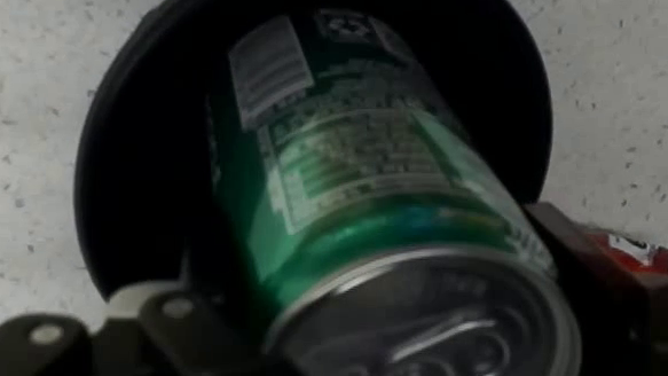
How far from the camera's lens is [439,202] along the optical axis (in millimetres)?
143

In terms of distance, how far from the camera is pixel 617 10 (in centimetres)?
28.8

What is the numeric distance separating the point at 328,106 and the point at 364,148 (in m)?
0.02

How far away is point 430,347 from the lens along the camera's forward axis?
5.69 inches

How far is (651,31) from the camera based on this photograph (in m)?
0.30

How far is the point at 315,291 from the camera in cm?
13.6

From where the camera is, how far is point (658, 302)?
0.13 meters

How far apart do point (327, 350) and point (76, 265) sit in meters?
0.15

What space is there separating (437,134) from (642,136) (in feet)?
0.58

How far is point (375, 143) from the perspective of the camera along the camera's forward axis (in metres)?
0.16

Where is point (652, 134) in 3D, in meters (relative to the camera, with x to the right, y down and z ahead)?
(0.112, -0.019, 0.318)

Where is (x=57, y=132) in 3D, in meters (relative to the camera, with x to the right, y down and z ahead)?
(-0.083, -0.017, 0.244)

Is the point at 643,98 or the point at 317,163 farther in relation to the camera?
the point at 643,98

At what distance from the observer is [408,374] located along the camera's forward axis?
14.6cm

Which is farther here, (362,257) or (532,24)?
(532,24)

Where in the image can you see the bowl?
(136, 136)

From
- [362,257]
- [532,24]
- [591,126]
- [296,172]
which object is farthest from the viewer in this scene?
[591,126]

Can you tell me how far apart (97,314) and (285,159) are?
0.15 meters

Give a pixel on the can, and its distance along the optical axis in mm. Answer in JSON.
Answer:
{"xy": [360, 161], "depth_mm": 153}
